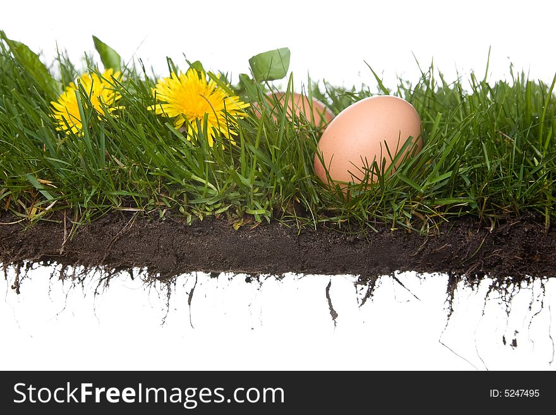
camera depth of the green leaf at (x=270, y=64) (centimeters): 41.2
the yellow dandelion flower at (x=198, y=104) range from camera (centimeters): 37.5
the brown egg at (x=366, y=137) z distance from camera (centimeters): 34.8
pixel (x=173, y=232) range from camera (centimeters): 35.9
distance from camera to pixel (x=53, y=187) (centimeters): 37.0
